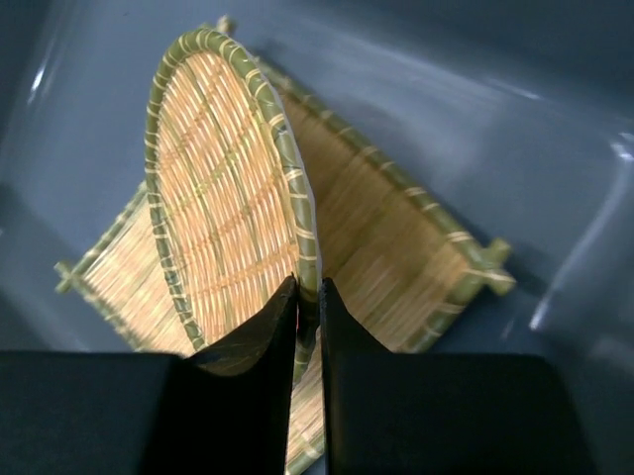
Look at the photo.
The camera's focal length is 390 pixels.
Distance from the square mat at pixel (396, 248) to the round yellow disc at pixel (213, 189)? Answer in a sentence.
Between the round yellow disc at pixel (213, 189) and the square mat at pixel (396, 248), the distance is 3.8 in.
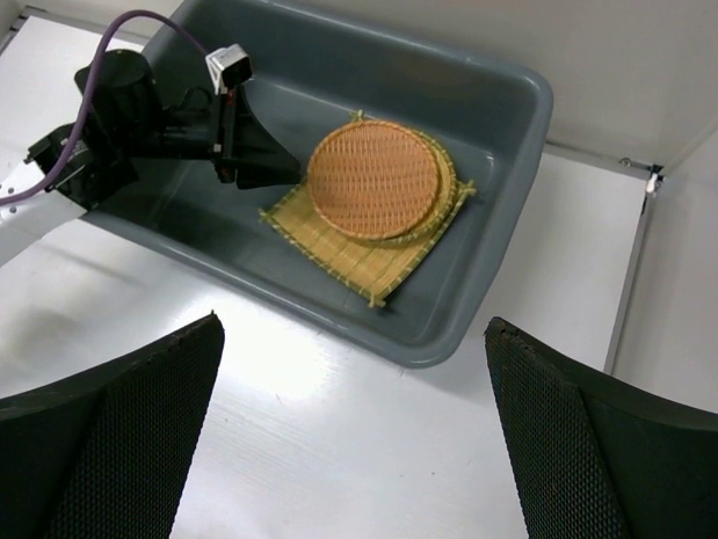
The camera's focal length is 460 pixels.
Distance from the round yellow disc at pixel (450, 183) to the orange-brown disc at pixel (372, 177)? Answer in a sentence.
Between the orange-brown disc at pixel (372, 177) and the round yellow disc at pixel (450, 183), the distance is 4.3 in.
